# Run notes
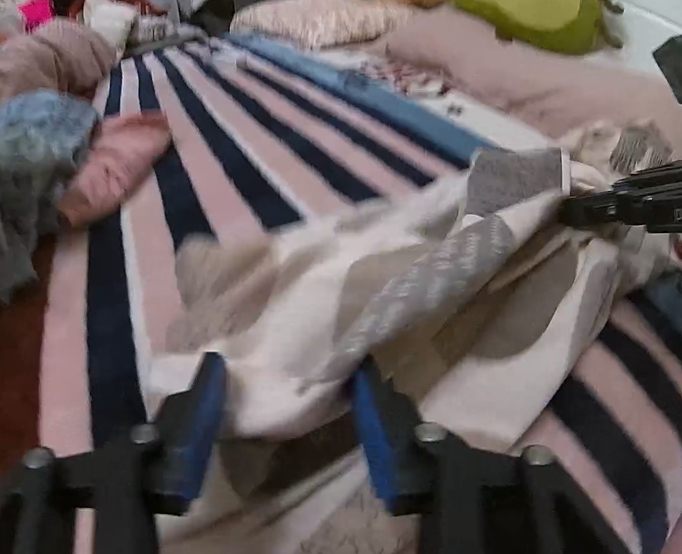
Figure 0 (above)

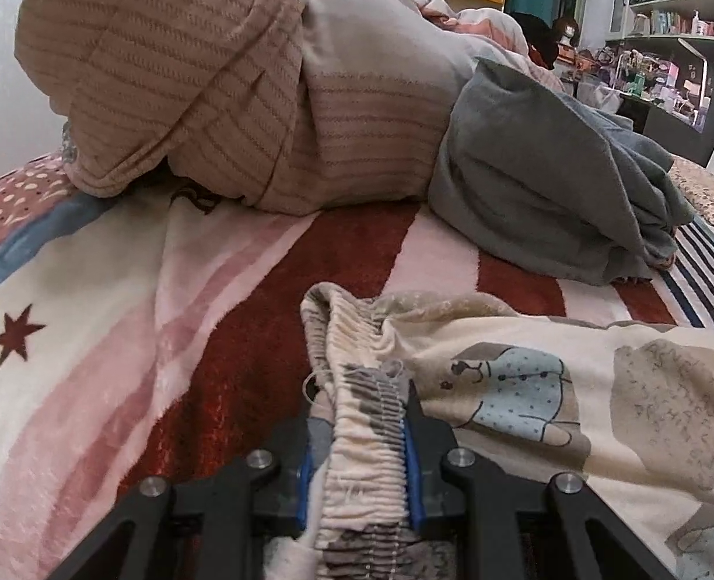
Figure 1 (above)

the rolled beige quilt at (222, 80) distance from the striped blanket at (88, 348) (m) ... 0.175
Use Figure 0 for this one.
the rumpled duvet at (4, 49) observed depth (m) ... 0.343
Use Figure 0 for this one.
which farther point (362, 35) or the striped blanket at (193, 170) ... point (362, 35)
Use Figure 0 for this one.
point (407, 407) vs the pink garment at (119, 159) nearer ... point (407, 407)
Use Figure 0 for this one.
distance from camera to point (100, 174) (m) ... 0.277
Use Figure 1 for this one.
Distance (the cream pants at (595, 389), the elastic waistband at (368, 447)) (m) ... 0.090
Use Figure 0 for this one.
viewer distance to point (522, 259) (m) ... 0.178
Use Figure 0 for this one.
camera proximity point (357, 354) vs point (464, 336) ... point (357, 354)
